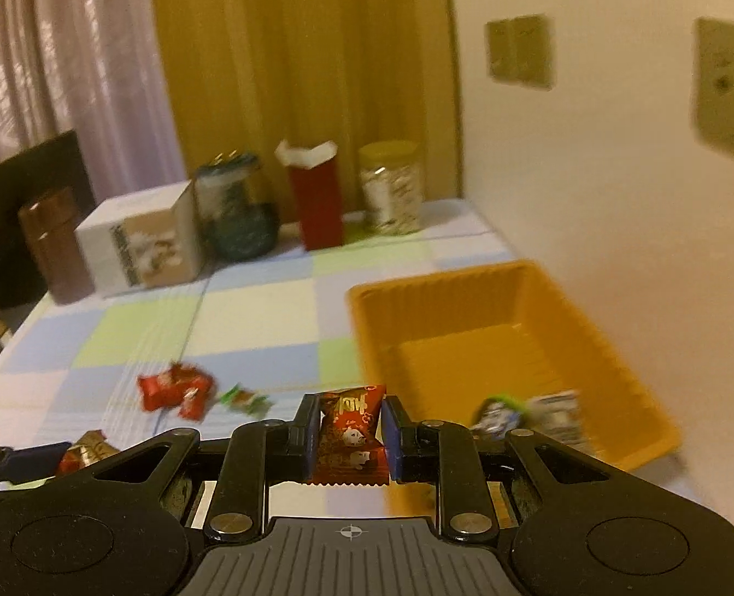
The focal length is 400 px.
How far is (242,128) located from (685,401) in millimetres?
719

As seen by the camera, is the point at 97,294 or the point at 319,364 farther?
the point at 97,294

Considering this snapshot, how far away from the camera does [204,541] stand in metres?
0.052

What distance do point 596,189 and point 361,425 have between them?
35.5cm

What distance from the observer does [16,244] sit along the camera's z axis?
731 mm

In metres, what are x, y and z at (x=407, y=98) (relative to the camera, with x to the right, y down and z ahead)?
(0.074, -0.349, 0.654)

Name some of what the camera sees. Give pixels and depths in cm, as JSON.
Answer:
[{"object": "orange tray", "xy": [620, 370], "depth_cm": 27.9}, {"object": "small red snack packet", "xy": [350, 440], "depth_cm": 12.6}]

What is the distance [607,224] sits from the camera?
1.135ft

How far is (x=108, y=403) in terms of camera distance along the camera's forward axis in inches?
15.53

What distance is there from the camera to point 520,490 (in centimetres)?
7.2

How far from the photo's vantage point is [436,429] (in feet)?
0.312

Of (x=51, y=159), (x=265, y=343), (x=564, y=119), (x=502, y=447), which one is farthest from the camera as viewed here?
(x=51, y=159)

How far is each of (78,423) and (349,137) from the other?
0.606 m

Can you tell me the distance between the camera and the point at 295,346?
45.5cm

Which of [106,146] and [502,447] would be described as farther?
[106,146]

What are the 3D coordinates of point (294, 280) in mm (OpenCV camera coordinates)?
(-102, -25, 574)

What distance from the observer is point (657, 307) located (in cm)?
28.9

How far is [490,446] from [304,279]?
1.656ft
